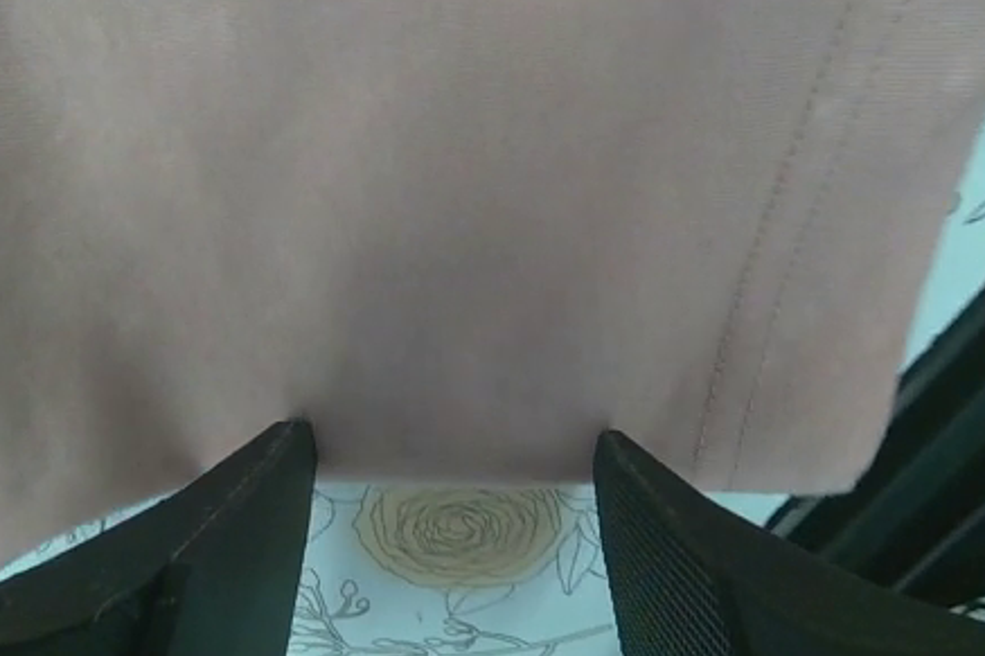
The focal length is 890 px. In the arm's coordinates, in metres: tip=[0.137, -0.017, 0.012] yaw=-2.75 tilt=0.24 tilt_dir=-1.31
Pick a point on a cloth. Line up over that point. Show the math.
Cloth: at (485, 125)
Going straight down, the gripper lands at: (447, 441)
Offset right in the image ~ 0.005 m
Offset up in the image ~ 0.055 m
Image right, in the arm's axes = (cos(yaw), sin(yaw)) = (cos(-2.75), sin(-2.75)) = (-0.924, -0.382)
Image up, in the arm's axes = (-sin(yaw), cos(yaw)) = (0.382, -0.924)
Move = offset right * image right + offset up * image up = 0.005 * (-0.924, -0.382) + 0.055 * (0.382, -0.924) = (0.016, -0.053) m
Goal = tip + move = (0.137, -0.017) + (0.016, -0.053) = (0.153, -0.070) m
Length of the move = sqrt(0.016**2 + (-0.053)**2) = 0.055 m
Already lined up (within 0.02 m)? 0.055 >= 0.02, so no
